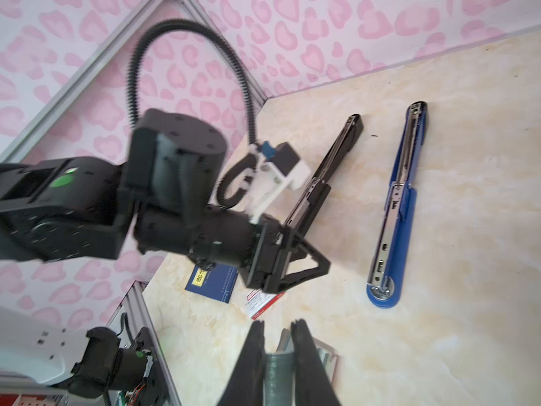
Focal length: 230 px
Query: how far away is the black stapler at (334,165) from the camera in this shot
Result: 40.5 centimeters
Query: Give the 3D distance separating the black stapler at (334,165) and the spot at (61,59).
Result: 68.1 centimeters
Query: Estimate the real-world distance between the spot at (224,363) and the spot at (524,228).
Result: 41.7 centimeters
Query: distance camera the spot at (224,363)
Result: 36.3 centimeters
